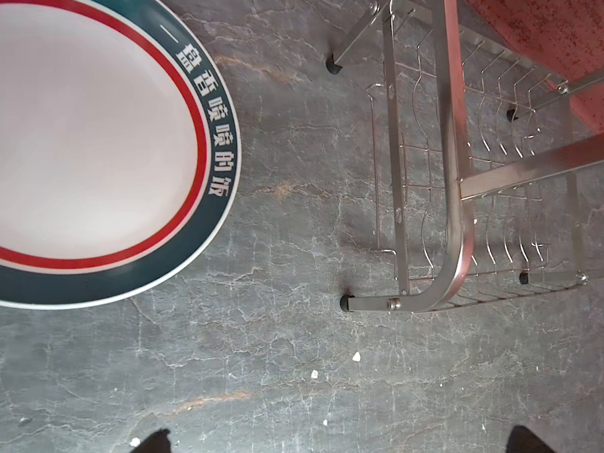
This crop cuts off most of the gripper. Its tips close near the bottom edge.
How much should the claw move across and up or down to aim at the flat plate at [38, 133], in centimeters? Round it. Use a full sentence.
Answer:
You point straight at the flat plate at [38, 133] after moving 18 cm left and 6 cm up.
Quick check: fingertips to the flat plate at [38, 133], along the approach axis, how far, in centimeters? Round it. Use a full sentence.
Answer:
In the gripper's forward direction, the gap from the tips to the flat plate at [38, 133] measures 15 cm.
